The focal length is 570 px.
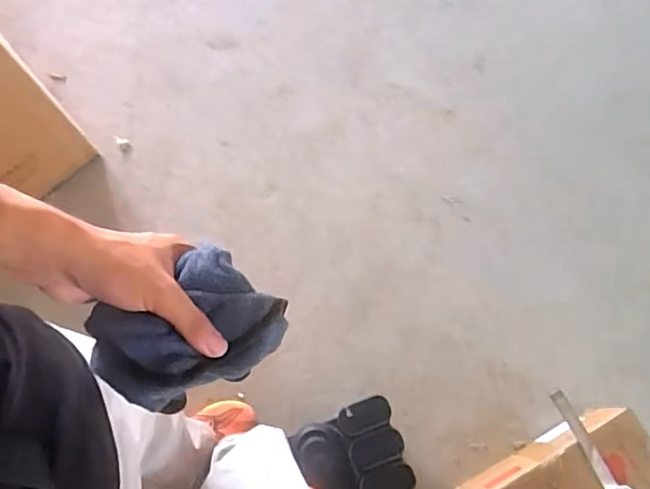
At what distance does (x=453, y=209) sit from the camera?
1.548 metres

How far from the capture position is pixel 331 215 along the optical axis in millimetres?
1546

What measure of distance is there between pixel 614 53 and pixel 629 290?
0.724 m

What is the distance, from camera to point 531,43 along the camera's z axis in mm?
1753

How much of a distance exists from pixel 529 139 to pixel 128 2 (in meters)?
1.256

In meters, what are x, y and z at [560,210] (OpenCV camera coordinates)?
(0.648, -0.093, 1.570)

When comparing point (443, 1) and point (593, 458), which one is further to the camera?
point (443, 1)

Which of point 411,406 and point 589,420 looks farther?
point 411,406

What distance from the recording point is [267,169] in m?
1.568

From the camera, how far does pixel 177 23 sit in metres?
1.710

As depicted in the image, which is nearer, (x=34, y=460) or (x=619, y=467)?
(x=34, y=460)

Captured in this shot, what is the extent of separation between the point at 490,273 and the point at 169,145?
0.940 m

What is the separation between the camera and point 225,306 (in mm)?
427

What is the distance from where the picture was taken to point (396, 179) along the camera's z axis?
1.539 metres

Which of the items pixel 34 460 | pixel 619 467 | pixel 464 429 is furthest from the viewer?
pixel 464 429

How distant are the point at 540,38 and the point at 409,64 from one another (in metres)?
0.427

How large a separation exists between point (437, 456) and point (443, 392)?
0.148 metres

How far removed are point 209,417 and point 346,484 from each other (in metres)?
0.341

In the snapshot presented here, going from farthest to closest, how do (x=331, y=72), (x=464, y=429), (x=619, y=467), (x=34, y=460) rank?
(x=331, y=72) > (x=464, y=429) > (x=619, y=467) > (x=34, y=460)

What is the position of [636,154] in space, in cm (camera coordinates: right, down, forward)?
(86.5, -24.9, 157.8)

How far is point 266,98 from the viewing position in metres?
1.634

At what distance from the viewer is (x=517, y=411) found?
1.362 m

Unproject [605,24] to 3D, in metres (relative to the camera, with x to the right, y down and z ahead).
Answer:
(0.860, -0.675, 1.746)
